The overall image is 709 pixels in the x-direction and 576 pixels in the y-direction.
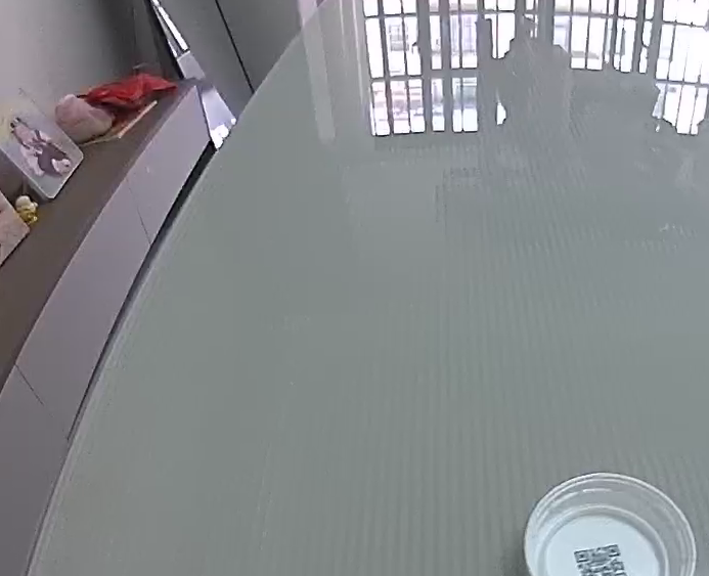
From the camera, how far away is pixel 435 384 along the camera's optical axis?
18.5cm

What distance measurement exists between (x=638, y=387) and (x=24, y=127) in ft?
4.474

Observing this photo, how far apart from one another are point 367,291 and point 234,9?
2060mm

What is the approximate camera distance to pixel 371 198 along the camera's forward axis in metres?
0.276

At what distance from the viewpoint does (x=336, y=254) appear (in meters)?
0.246

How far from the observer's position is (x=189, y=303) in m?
0.237

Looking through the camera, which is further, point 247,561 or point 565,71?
point 565,71

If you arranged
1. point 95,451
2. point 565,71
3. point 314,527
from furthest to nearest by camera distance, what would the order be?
1. point 565,71
2. point 95,451
3. point 314,527

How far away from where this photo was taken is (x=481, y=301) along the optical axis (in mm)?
213

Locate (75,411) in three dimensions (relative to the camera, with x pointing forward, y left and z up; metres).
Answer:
(0.990, 0.484, -0.185)

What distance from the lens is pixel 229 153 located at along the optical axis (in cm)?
34.0

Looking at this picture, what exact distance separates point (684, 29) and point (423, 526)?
545 millimetres

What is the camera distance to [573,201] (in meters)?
0.259

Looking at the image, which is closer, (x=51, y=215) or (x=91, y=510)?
(x=91, y=510)

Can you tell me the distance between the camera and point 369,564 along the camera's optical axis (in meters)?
0.142

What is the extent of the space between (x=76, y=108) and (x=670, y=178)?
139.2 centimetres

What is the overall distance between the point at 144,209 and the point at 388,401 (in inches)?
50.18

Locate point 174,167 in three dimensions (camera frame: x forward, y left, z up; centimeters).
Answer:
(152.1, 45.1, 31.7)

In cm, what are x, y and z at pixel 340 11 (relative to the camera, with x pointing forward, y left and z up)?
(58.7, 2.2, 27.9)

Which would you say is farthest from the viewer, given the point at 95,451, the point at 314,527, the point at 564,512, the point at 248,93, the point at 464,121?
the point at 248,93

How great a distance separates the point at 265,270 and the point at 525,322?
0.102m

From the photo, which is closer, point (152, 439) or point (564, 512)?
point (564, 512)

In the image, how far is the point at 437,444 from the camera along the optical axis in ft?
0.551
